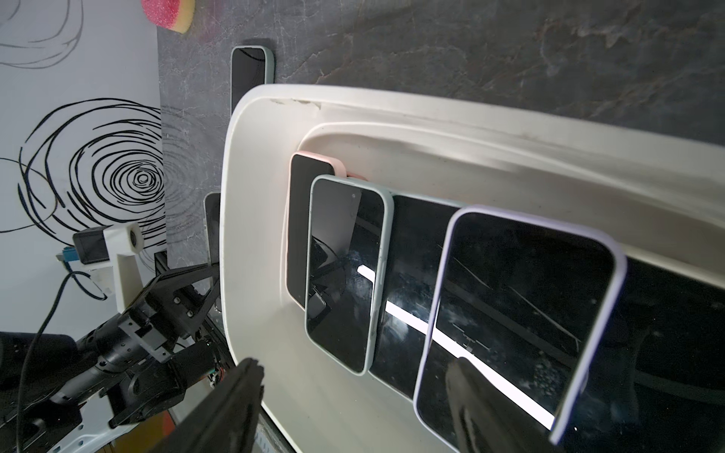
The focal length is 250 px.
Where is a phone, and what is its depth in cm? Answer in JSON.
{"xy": [351, 206], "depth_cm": 18.6}
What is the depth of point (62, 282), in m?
0.53
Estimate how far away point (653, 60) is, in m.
0.12
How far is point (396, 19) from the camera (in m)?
0.20
